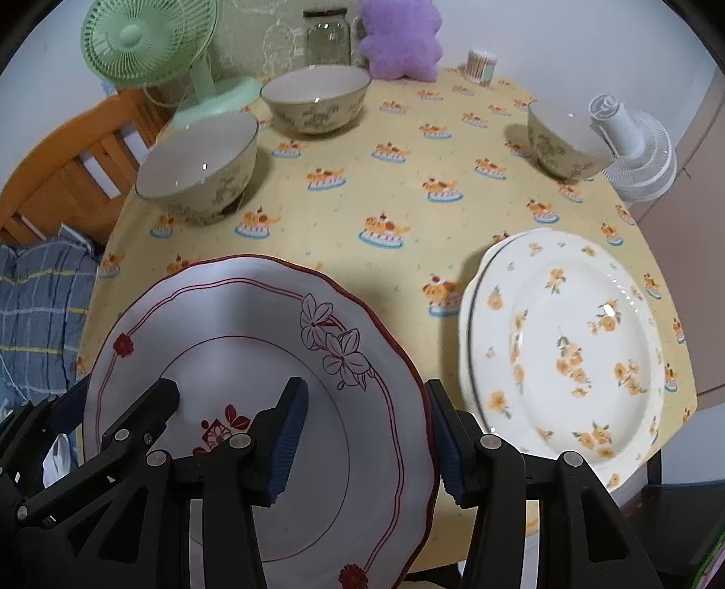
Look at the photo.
Query: distance between the surface at (559,120) and the surface at (265,72)? I need it in cm. Just the number.
Result: 52.5
Query: How far is the surface at (468,312) from the surface at (216,380)? I need it in cm. Just the number.
Result: 14.8
Query: So which is further, the surface at (278,541) or the surface at (559,120)?
Result: surface at (559,120)
Query: What's the range from the camera to the surface at (369,516)? I need it in cm. Just the number.
Result: 8.6
Query: So which is further, the surface at (265,72) or the surface at (216,380)?
Result: surface at (265,72)
Query: How much distance separates the camera from the surface at (603,284)? I need it in cm. Just the number.
Result: 18.0
Query: What distance separates the surface at (278,541) from the surface at (369,516)? I need it in cm. Just the number.
Result: 5.1
Query: Tell me the distance between the camera and the surface at (468,312). I need it in cm. Just the number.
Result: 17.0
